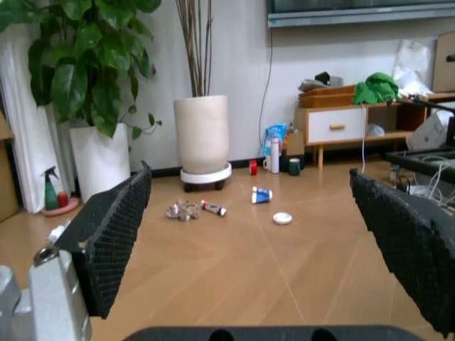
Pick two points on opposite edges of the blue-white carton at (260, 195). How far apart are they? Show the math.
Actual span ≈ 12.4 cm
Edge pixels: (252, 195), (272, 195)
Apparent span = 272 - 252 = 20 px
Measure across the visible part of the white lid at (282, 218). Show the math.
Actual span ≈ 9.8 cm
Edge pixels: (272, 218), (292, 218)
Apparent span = 292 - 272 = 20 px
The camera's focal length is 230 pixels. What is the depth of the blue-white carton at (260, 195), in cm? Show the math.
Depth = focal length · actual span / apparent span = 230 · 12.4 / 20 = 142.6 cm
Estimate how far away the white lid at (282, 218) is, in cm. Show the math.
Depth = focal length · actual span / apparent span = 230 · 9.8 / 20 = 112.7 cm
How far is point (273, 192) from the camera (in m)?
1.55
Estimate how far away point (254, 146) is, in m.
2.15
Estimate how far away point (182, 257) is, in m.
0.97
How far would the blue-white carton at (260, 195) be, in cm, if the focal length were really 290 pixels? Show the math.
Depth = focal length · actual span / apparent span = 290 · 12.4 / 20 = 179.8 cm
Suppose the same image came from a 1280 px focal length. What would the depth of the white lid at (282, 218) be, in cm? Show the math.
Depth = focal length · actual span / apparent span = 1280 · 9.8 / 20 = 627.2 cm
